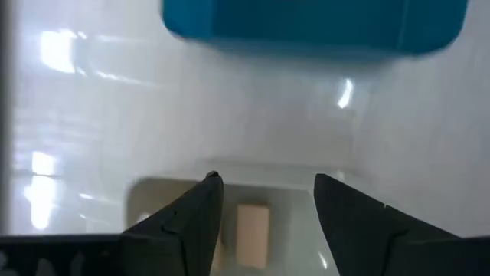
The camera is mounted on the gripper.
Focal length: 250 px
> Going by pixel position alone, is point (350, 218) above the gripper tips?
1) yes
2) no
2
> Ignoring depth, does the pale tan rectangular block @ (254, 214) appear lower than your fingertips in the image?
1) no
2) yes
2
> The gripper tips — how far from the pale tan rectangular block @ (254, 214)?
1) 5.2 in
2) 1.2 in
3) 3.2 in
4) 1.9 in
1
